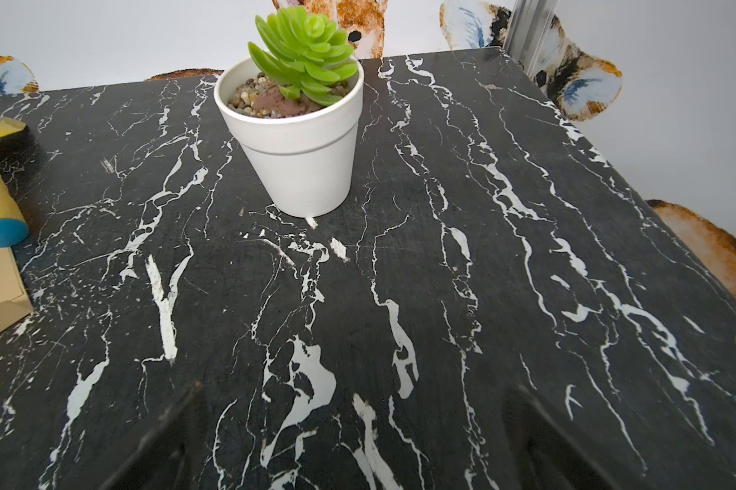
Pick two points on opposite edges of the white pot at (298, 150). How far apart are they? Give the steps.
Actual size ≈ 7.3 cm
Edge pixels: (234, 136), (355, 140)
Size in pixels = √((355 - 234)² + (140 - 136)²) = 121 px
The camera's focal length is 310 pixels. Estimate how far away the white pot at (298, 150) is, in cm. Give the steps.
Depth = focal length × actual size / size in pixels = 310 × 7.3 / 121 = 18.7 cm
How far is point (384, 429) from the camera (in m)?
0.150
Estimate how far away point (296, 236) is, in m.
0.224
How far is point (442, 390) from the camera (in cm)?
16.0
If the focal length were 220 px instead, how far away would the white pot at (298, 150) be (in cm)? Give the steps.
Depth = focal length × actual size / size in pixels = 220 × 7.3 / 121 = 13.3 cm
